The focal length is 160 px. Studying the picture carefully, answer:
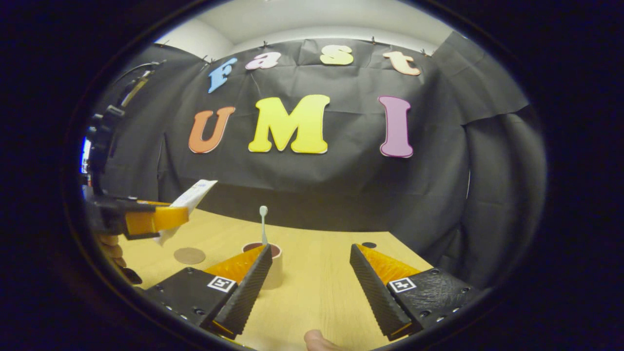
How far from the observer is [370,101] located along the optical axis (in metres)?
0.597

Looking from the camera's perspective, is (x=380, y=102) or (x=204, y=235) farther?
(x=380, y=102)

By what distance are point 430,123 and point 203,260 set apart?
103.9cm

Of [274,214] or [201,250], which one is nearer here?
[201,250]

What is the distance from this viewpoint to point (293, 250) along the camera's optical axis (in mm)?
439

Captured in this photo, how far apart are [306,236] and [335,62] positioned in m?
1.022

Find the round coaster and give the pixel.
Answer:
(189, 255)

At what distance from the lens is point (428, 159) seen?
54.9 centimetres

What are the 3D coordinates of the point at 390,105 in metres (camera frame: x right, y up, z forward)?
(0.335, 0.371, 0.556)

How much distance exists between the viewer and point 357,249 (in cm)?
13.0

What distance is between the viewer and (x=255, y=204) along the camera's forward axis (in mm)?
642

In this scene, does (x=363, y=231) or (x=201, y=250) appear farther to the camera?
(x=363, y=231)

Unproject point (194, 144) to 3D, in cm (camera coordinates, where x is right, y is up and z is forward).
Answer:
(-68.7, 23.4, 68.4)

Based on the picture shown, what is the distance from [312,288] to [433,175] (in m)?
0.669

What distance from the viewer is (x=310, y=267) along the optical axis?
0.347m

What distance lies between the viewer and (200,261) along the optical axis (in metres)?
0.270

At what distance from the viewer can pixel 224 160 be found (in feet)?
2.155

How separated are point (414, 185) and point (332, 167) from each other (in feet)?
1.200
